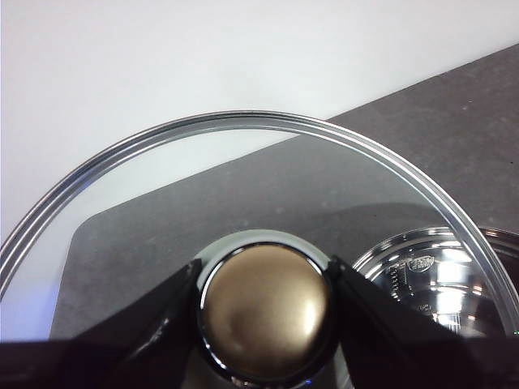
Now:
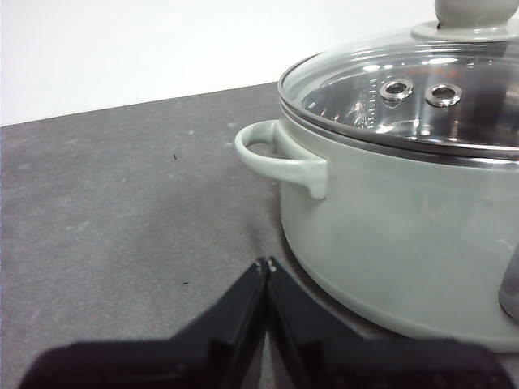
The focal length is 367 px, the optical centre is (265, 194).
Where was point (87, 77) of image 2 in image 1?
[153, 167]
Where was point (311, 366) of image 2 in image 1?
on the gripper
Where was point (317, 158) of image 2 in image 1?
out of view
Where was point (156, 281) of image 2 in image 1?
out of view
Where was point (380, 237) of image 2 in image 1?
out of view
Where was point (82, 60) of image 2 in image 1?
[146, 156]
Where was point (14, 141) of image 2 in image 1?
[111, 239]
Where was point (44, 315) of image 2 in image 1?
out of view
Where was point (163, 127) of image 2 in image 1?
[226, 217]
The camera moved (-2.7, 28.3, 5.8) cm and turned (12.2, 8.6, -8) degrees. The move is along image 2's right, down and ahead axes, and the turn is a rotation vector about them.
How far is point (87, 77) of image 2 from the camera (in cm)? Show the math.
Match in image 1: (153, 167)
Lens distortion: small
Corrected for the turn = (153, 167) rotated by (-12.2, -8.6, 8) degrees = (89, 226)
Disparity in y = 226 - 77 = 149 px
Pixels from centre = 226 - 194 = 32 px
Depth = (focal length · move down - pixels from centre · move ahead) / disparity = (367 · 28.3 - 32 · 5.8) / 149 = (10386.1 - 185.6) / 149 = 10200.5 / 149 = 68.5 cm
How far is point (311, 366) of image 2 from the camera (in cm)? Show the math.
Match in image 1: it moves with the camera, so can't triangulate
Estimated depth ≈ 6.3 cm
